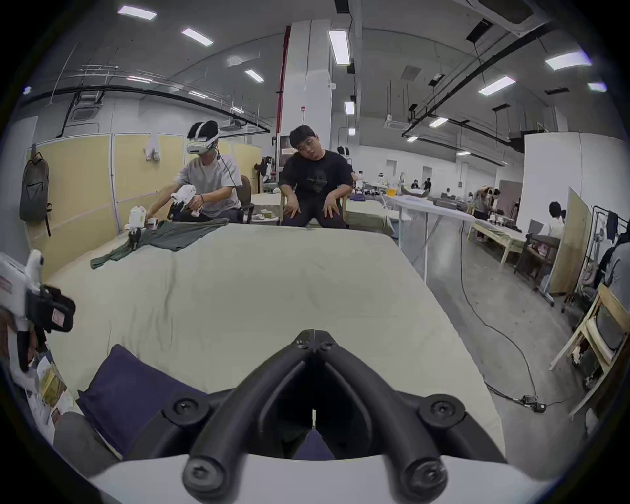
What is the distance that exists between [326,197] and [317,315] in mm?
1072

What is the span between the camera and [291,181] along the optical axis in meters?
1.41

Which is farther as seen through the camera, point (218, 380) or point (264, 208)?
point (264, 208)

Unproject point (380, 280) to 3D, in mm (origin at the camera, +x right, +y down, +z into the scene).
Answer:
(215, 92, 591)

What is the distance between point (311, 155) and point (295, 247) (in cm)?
81.5

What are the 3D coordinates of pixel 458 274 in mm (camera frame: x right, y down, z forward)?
(1582, 240, 1655)

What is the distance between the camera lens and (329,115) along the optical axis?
3.33 m

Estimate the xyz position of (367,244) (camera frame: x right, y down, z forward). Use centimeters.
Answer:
(25.1, -3.8, 88.2)

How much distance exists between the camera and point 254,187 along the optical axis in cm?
329.6

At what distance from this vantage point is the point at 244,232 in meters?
0.98

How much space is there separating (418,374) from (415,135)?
10.26m

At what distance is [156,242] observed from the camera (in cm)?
77.5

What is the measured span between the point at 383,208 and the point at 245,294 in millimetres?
2008

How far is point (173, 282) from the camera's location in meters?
0.50

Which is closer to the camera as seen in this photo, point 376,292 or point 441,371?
point 441,371

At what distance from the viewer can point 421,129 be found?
22.642ft

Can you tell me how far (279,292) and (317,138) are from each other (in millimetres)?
1170

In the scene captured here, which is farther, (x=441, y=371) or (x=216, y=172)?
(x=216, y=172)

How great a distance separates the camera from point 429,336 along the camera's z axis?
35.6 centimetres

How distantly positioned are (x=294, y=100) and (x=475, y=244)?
4.82 meters

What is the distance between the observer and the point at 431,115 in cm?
455.0

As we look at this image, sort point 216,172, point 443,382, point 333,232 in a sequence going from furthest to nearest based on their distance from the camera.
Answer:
point 216,172
point 333,232
point 443,382

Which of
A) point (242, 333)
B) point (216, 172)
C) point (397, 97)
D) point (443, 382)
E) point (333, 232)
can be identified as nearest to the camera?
point (443, 382)
